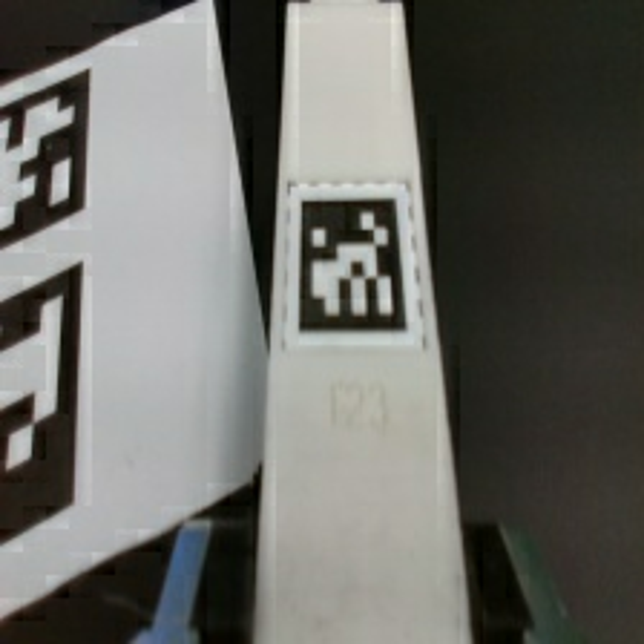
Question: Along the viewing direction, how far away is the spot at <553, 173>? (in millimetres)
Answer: 134 mm

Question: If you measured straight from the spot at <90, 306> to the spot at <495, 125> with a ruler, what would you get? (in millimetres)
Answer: 127 mm

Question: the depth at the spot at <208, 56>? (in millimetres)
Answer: 173 mm

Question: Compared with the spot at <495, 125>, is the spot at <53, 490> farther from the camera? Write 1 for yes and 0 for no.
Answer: 0

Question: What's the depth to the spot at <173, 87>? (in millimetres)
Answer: 168 mm

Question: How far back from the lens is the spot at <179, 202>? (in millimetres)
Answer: 145 mm

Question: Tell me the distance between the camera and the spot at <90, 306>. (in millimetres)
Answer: 133 mm

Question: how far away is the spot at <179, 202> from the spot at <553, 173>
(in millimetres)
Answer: 114 mm

